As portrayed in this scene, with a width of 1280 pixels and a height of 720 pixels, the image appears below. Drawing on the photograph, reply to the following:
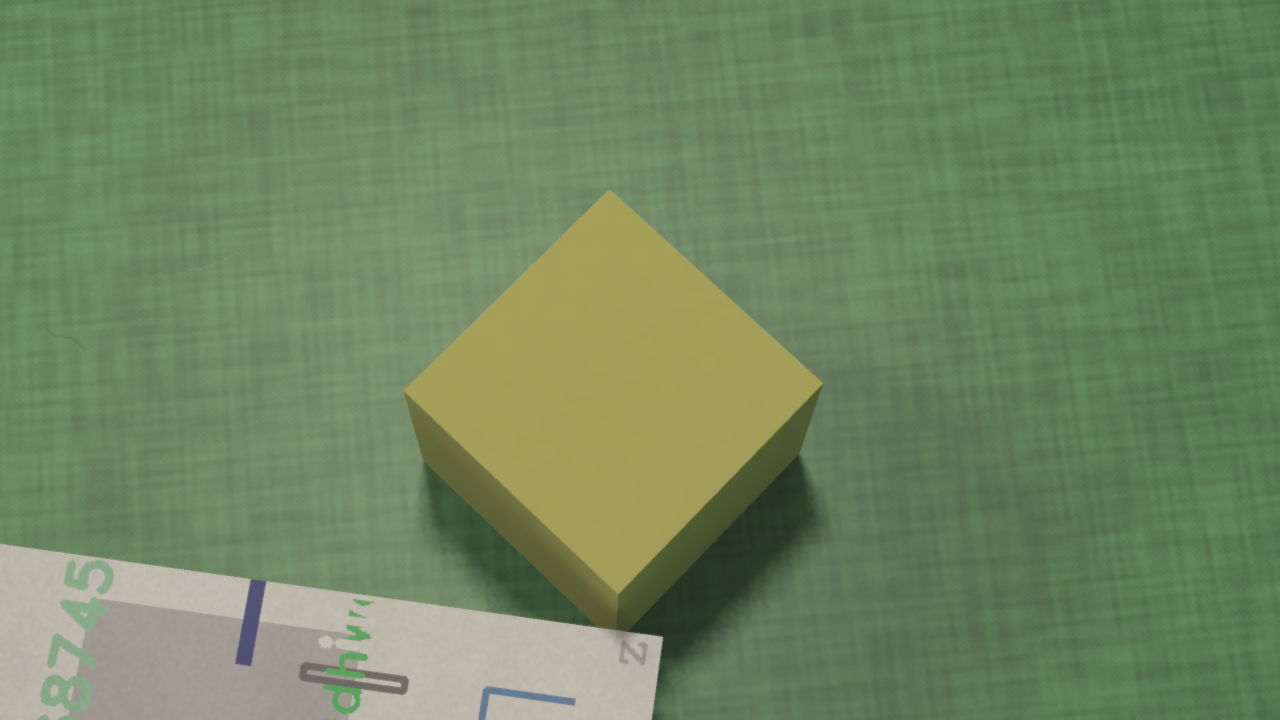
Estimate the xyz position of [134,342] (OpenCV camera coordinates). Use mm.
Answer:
(-82, -3, 401)

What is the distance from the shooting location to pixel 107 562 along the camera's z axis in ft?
1.192

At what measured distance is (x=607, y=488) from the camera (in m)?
0.352

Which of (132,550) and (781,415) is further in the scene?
(132,550)

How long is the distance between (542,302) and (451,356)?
1.5 cm

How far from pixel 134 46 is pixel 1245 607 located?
8.01 inches

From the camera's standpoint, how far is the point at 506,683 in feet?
1.179

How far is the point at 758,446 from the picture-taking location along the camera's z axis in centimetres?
35.4

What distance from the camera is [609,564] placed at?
0.349 m

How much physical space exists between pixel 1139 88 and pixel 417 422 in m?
0.137

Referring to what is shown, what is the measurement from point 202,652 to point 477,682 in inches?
1.58

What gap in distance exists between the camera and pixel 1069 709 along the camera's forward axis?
388mm

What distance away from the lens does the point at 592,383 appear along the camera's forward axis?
356 millimetres

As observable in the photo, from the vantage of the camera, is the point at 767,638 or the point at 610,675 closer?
the point at 610,675

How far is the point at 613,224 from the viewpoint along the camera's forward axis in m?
0.363

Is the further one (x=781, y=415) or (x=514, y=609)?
(x=514, y=609)

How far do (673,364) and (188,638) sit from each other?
8.1cm

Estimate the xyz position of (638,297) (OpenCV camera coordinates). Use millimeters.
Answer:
(0, -9, 360)

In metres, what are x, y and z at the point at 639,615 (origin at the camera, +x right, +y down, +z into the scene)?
(0.000, 0.040, 0.387)

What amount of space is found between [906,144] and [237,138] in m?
0.111

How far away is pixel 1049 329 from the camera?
0.404 meters
